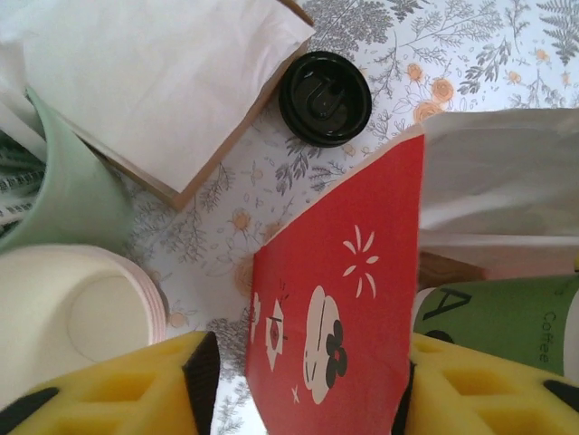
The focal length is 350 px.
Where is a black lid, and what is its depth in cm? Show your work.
Location: (324, 92)
Endpoints: (298, 59), (349, 139)
Apparent size = √((349 - 298)² + (139 - 59)²) = 95 px
Physical size ≈ 8.8 cm
Depth = focal length · physical size / apparent size = 350 · 8.8 / 95 = 32.4 cm
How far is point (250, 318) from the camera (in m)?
0.308
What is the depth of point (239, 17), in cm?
31.4
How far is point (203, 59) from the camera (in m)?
0.304
